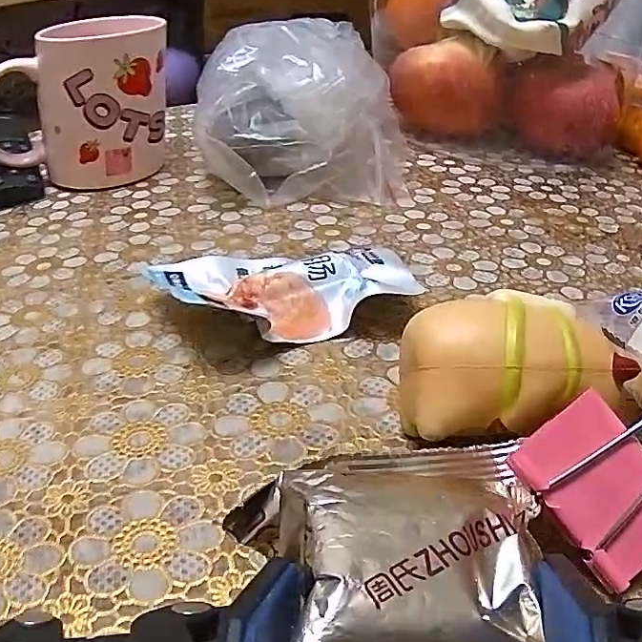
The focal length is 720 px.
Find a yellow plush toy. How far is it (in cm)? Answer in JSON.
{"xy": [501, 362], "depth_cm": 21.1}
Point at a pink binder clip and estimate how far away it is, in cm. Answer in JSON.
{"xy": [602, 487], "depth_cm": 19.3}
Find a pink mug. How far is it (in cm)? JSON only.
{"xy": [98, 73], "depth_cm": 34.2}
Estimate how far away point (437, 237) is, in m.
0.364
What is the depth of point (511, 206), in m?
0.408
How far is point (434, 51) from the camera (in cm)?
44.8
